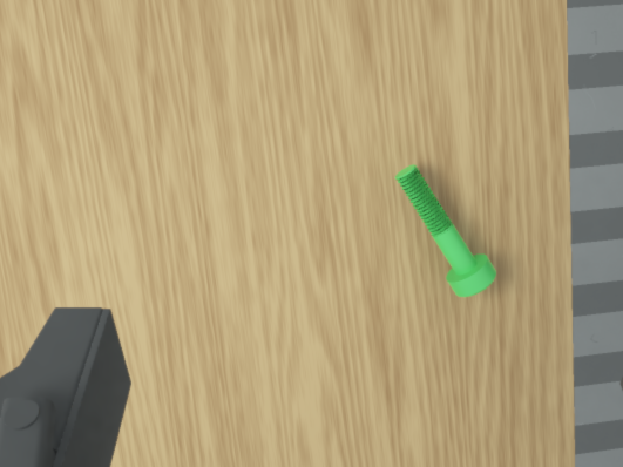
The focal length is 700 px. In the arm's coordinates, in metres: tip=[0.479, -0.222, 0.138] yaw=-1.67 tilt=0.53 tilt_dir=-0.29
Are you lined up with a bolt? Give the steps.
Bolt: pixel (440, 228)
Going straight down, the gripper lands at: (300, 199)
Gap right in the image ≈ 0.054 m
Gap up in the image ≈ -0.010 m
Image right, in the arm's axes = (cos(yaw), sin(yaw)) = (cos(-1.67), sin(-1.67)) = (-0.099, -0.995)
Image up, in the arm's axes = (-sin(yaw), cos(yaw)) = (0.995, -0.099)
Move = gap right × image right + gap up × image up = 0.054 × (-0.099, -0.995) + (-0.010) × (0.995, -0.099) = (-0.015, -0.053) m
Goal = tip + move = (0.479, -0.222) + (-0.015, -0.053) = (0.464, -0.275) m
Distance to move = √((-0.015)² + (-0.053)²) = 0.055 m
Lined up (within 0.02 m)? 0.055 ≥ 0.02, so no
